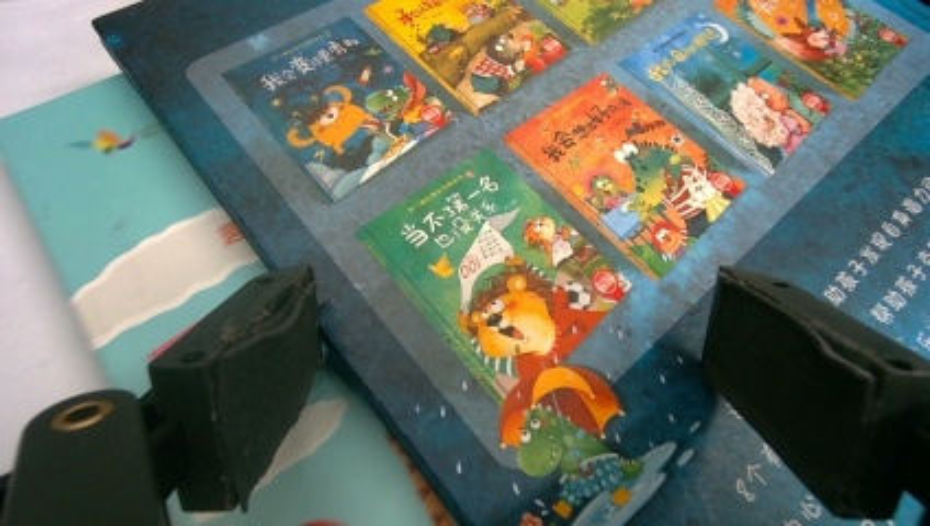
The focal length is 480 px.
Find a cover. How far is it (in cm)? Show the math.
Location: (731, 88)
Endpoints: (663, 34), (801, 142)
Span in pixels = √((801 − 663)² + (142 − 34)²) = 175 px
Physical span ≈ 5.7 cm
Depth = focal length × physical span ÷ span in pixels = 480 × 5.7 ÷ 175 = 15.6 cm
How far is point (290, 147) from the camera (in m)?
0.12
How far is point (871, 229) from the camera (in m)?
0.13
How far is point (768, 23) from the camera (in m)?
0.17
